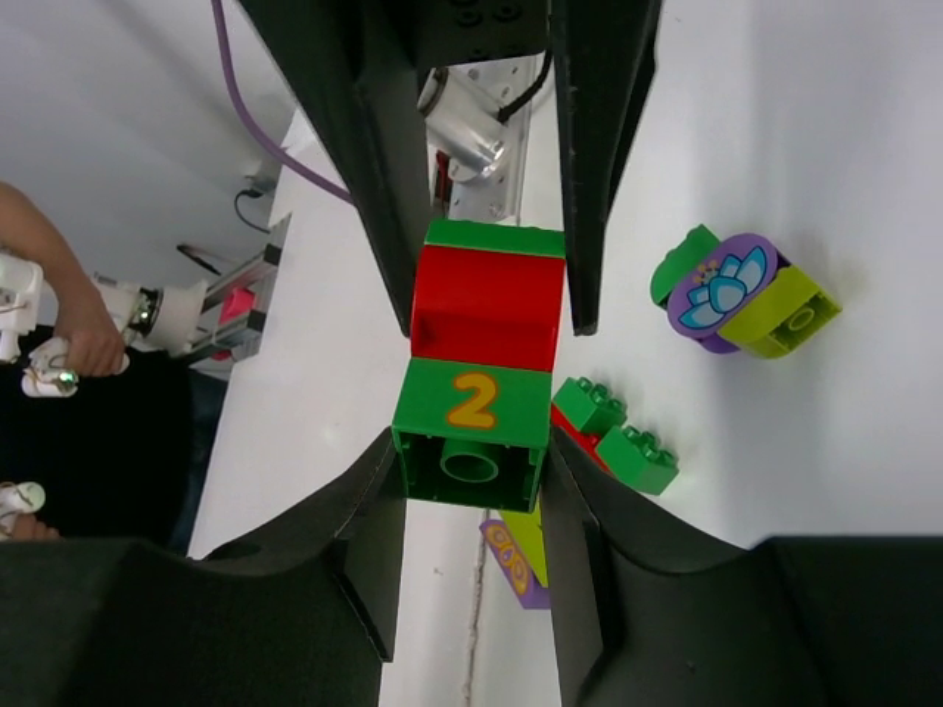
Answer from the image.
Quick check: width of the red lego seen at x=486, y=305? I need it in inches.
1.2
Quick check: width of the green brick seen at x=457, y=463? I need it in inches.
1.2
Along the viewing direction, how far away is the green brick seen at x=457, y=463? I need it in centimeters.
13.0
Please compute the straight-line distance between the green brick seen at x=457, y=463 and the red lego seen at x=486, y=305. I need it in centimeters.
3.6
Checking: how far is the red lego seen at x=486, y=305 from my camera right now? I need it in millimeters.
124
